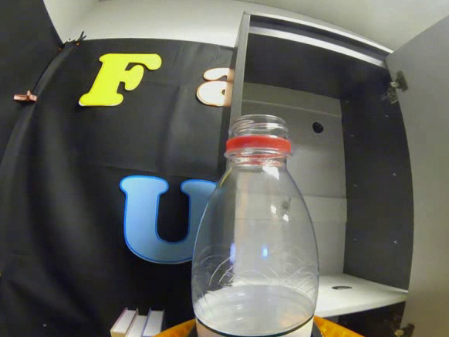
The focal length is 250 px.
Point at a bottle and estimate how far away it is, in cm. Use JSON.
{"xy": [255, 256], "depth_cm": 9.5}
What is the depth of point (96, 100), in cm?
68.0
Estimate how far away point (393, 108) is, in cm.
45.7
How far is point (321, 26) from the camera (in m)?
0.40
